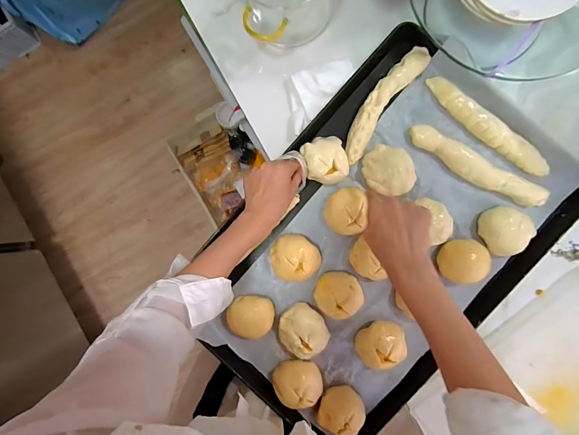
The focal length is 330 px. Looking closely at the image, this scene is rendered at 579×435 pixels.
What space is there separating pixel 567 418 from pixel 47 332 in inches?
57.33

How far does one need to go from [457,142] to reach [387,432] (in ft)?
4.516

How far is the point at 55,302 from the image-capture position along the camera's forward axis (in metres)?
1.206

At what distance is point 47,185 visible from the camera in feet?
4.535

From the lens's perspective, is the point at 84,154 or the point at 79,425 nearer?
the point at 79,425

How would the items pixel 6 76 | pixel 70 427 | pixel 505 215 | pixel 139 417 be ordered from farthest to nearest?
pixel 6 76
pixel 505 215
pixel 139 417
pixel 70 427

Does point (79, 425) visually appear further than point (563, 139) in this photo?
No

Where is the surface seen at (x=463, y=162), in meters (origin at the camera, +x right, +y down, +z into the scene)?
(0.272, -0.086, 0.518)

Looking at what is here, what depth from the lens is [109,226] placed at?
4.497 feet

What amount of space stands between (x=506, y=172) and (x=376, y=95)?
23.6cm

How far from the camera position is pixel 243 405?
1.508 ft

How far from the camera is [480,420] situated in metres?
0.300

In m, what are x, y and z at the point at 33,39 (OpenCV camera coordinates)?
(-1.119, -0.778, 1.386)

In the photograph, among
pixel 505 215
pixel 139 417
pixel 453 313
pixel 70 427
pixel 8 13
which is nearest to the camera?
pixel 70 427

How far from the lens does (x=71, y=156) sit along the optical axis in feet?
4.556

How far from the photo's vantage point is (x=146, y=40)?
138.5 cm

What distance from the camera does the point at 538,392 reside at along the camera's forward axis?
0.529 metres

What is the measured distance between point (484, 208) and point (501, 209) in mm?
24

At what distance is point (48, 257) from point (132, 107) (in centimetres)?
73.5

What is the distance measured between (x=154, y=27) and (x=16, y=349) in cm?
133.1

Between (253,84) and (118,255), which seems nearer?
(253,84)

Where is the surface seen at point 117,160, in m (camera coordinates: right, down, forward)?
(-0.733, -0.244, 1.366)

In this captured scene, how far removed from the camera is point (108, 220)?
4.511 ft
